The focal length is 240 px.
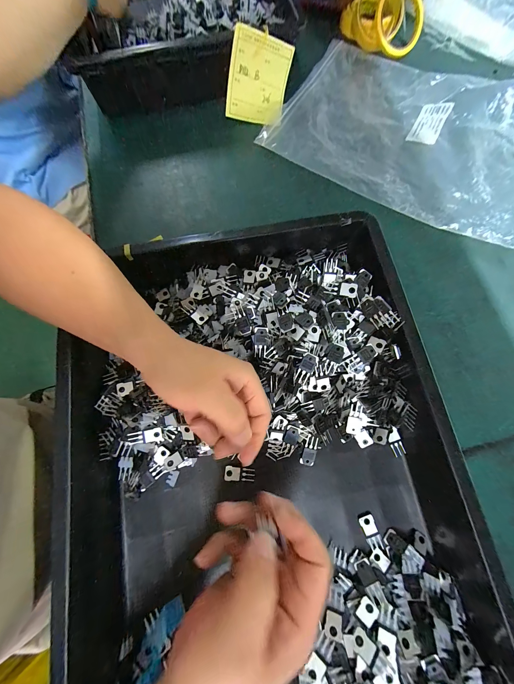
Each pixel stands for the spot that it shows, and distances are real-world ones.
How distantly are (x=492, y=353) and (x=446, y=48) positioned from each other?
2.079 feet

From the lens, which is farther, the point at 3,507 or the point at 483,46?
the point at 483,46

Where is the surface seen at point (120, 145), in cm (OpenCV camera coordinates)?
(-26.0, -37.5, 48.7)

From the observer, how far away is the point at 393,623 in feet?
0.663

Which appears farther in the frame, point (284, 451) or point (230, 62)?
point (230, 62)

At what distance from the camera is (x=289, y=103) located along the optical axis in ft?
1.453

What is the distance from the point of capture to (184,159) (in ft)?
1.414

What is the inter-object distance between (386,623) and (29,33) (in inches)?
30.46

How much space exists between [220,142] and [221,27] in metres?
0.170

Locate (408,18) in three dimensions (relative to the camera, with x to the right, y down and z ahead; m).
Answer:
(0.329, -0.696, 0.544)

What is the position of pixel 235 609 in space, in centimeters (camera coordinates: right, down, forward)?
(-1.1, 14.7, 12.5)

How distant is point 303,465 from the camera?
273 mm

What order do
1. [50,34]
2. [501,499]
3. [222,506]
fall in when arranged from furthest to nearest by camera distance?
[50,34] → [501,499] → [222,506]

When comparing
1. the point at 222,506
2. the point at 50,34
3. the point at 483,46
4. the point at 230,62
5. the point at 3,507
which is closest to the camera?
the point at 222,506

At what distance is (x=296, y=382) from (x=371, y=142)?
1.476 ft

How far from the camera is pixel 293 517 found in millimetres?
172

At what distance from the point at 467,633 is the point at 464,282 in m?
0.395

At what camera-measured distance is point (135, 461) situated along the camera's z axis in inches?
10.40

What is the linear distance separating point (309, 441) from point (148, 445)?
185 mm

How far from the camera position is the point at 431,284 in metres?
0.344

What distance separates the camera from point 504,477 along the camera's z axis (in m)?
0.269

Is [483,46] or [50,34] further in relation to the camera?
[483,46]

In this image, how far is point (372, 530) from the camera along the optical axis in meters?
0.250
